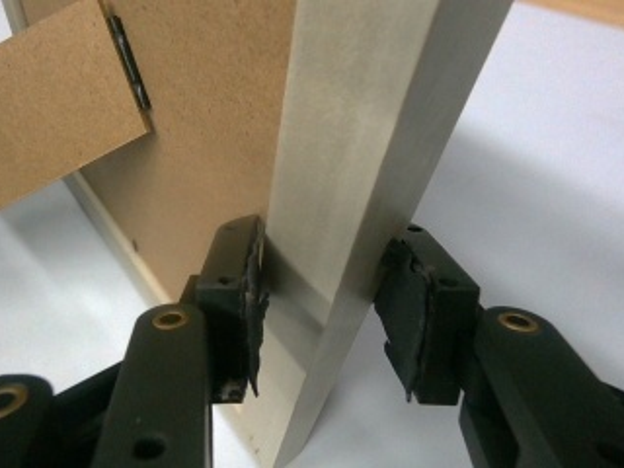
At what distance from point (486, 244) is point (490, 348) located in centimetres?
15.4

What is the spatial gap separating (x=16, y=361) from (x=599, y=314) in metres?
0.291

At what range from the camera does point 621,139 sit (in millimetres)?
220

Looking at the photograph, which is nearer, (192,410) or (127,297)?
(192,410)

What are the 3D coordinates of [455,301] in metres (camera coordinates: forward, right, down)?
(0.074, 0.024, 0.011)

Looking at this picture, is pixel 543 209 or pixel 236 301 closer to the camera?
pixel 236 301

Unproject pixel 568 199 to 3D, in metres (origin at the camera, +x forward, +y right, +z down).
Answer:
(0.210, 0.121, -0.016)

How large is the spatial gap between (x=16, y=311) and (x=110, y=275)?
0.210 feet

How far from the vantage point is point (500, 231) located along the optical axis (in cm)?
20.9

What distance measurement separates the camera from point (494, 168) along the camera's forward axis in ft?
0.738

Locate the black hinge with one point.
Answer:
[129,65]

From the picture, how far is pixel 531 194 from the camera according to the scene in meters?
0.215

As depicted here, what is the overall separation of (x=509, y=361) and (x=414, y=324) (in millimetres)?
21

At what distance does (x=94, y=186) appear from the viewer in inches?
9.84

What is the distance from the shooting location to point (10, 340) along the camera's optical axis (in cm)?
23.3

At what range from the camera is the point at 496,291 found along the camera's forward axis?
0.197m

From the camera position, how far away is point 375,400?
0.185 meters

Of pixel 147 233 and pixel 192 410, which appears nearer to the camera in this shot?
pixel 192 410
